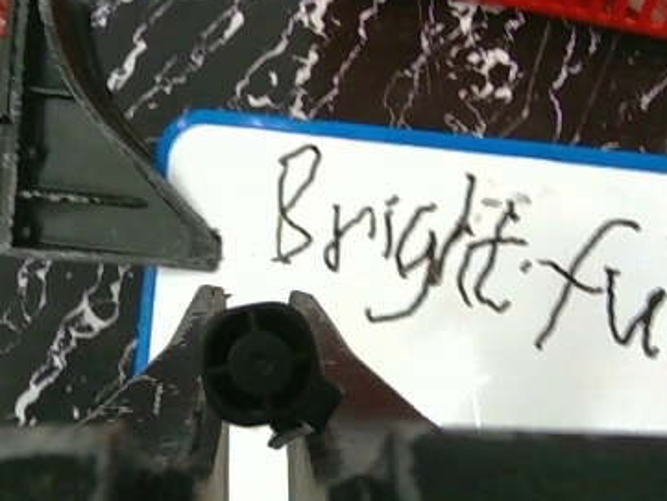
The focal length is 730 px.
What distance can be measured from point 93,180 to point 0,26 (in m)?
0.063

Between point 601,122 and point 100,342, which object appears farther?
point 601,122

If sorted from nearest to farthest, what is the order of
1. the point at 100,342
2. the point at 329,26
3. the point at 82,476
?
the point at 82,476 < the point at 100,342 < the point at 329,26

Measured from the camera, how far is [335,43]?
1.583ft

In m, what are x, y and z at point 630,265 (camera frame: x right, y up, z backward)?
(0.097, -0.005, -0.246)

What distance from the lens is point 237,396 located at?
0.291ft

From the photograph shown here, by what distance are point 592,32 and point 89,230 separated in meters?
0.342

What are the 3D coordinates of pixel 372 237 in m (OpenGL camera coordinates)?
(0.014, 0.005, -0.266)

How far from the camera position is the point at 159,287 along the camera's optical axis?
291mm

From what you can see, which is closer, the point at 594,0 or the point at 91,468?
the point at 91,468

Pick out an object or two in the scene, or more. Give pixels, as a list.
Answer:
- marker (263, 370)

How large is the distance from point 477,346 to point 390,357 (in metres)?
0.031

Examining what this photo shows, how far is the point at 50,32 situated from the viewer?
0.809 feet

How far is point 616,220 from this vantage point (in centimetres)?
24.6

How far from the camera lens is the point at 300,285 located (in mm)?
275

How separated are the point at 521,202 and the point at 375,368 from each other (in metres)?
0.079

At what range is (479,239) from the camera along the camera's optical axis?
257 millimetres

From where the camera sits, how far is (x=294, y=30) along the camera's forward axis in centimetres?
49.3
